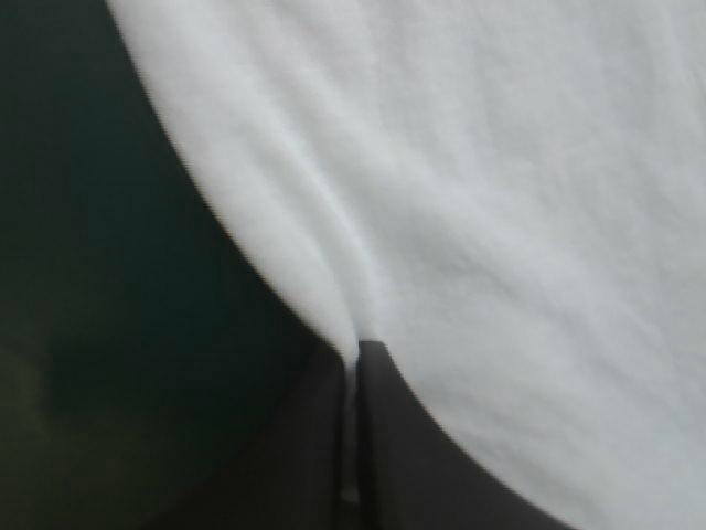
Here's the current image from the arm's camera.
* **depth of the point at (177,288) (cm):** 11
* **the point at (73,255) observed depth (cm):** 11
* **the point at (100,487) z distance from camera (cm):** 12
* **the point at (388,137) depth estimate (cm):** 11
* **distance camera to the point at (233,394) (cm):** 12
